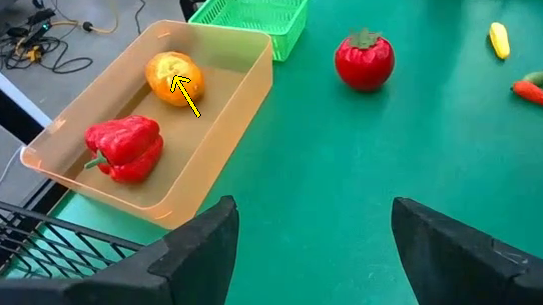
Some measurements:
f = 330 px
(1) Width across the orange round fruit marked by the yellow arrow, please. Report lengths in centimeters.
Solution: 7.5
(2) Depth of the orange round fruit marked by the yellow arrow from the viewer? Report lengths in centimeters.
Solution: 39.5
